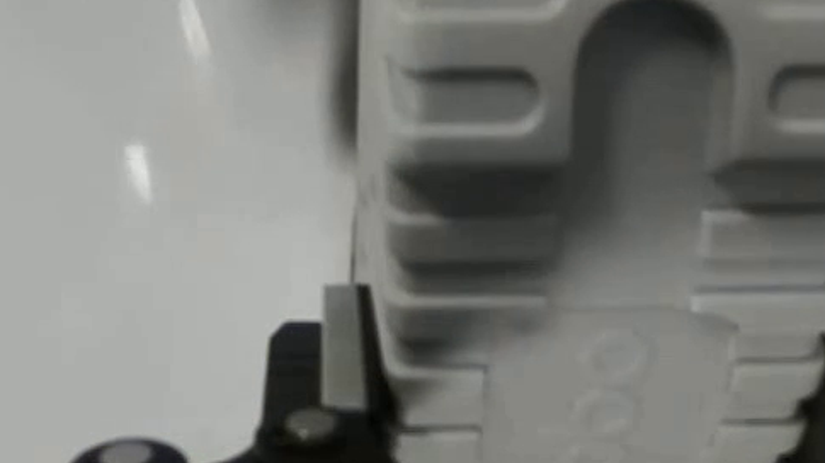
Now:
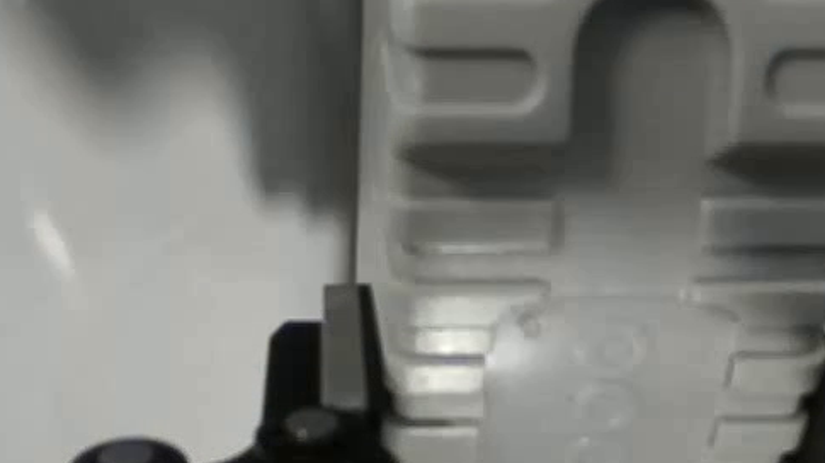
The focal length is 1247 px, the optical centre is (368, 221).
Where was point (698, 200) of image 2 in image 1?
moved
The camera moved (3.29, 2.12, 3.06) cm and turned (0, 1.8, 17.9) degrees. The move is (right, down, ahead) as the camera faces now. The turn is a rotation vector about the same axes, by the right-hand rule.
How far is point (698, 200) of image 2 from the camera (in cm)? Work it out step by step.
Same point in image 1: it moved, so can't triangulate
Depth by eye: about 14.5 cm
